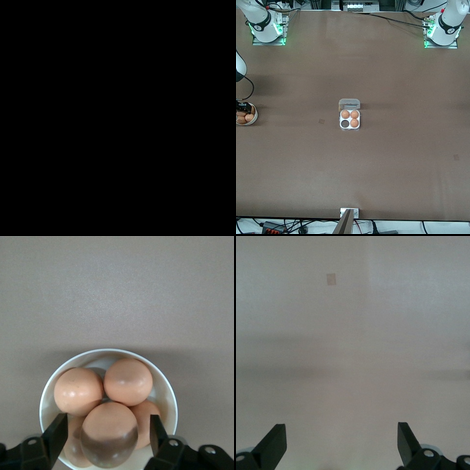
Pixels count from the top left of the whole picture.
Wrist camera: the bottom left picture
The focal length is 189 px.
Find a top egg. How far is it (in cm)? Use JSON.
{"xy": [109, 431], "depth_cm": 13.5}
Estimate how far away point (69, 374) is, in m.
0.155
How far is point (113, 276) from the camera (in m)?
0.190
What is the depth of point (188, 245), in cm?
18.6
